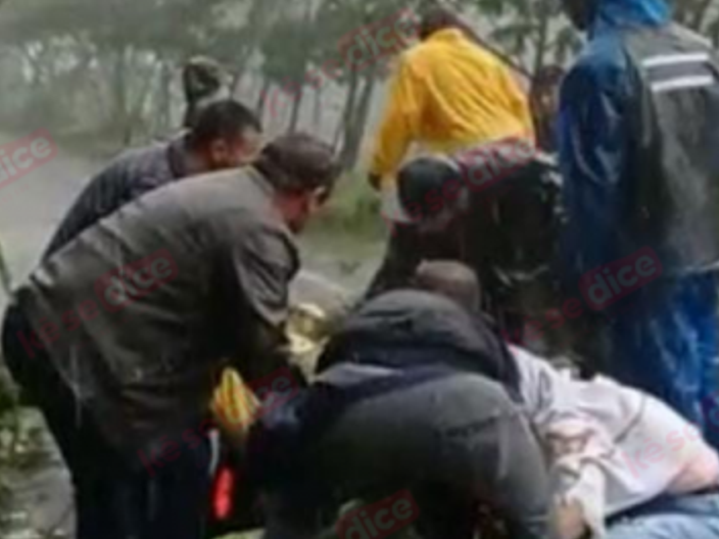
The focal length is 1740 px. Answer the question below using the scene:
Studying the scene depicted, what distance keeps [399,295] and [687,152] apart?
4.52 feet

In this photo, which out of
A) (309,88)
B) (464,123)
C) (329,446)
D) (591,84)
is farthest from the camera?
(309,88)

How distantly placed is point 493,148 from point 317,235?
12357 millimetres

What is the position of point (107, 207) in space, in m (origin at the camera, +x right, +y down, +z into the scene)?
(-0.81, -0.20, 5.57)

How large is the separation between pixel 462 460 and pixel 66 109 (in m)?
40.0

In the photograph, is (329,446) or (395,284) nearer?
(329,446)

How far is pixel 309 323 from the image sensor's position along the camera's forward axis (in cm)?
645

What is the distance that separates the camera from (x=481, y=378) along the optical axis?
4.20 meters

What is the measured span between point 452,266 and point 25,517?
2.68m

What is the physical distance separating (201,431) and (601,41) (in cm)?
171

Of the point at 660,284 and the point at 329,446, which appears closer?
the point at 329,446

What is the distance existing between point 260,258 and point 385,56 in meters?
16.0

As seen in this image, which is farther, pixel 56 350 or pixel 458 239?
pixel 458 239

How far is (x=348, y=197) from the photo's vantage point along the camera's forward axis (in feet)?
67.5

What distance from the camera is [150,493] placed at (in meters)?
4.71

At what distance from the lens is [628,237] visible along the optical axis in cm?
526

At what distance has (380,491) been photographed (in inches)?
174

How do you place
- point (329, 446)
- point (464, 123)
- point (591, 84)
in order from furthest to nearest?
point (464, 123), point (591, 84), point (329, 446)

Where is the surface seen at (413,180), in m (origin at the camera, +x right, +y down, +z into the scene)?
(0.17, -0.29, 5.57)

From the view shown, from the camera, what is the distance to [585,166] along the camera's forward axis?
5.24 metres

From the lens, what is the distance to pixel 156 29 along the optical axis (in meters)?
29.0

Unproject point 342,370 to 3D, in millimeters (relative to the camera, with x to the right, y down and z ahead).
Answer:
(-43, 245, 4236)

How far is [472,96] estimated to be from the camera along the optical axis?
21.7 ft
